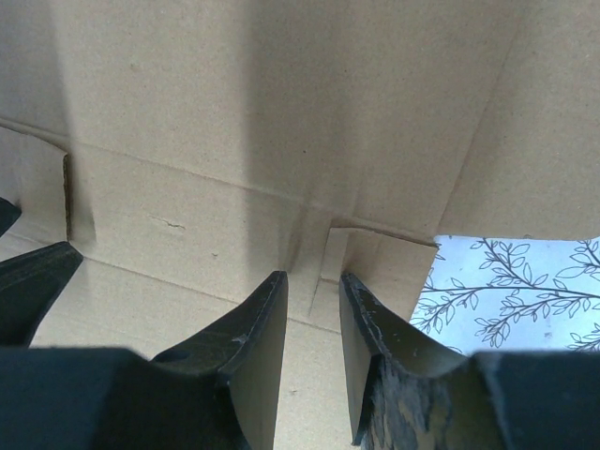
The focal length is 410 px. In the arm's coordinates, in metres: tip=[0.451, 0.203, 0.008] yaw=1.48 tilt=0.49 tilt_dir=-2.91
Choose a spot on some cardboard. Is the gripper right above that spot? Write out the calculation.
Cardboard: pixel (292, 135)
Spot straight below the gripper: (314, 274)
Offset right in the image ~ -0.007 m
Offset up in the image ~ 0.052 m
Image right, in the arm's axes = (cos(yaw), sin(yaw)) = (cos(1.48), sin(1.48)) = (0.091, 0.996)
Image up, in the arm's axes = (-sin(yaw), cos(yaw)) = (-0.996, 0.091)
Move = offset right * image right + offset up * image up = -0.007 * (0.091, 0.996) + 0.052 * (-0.996, 0.091) = (-0.052, -0.002) m
Target = tip + move = (0.451, 0.203) + (-0.052, -0.002) = (0.399, 0.201) m
Distance to move = sqrt((-0.052)**2 + (-0.002)**2) = 0.052 m
Lined up (within 0.02 m)? 0.052 >= 0.02, so no
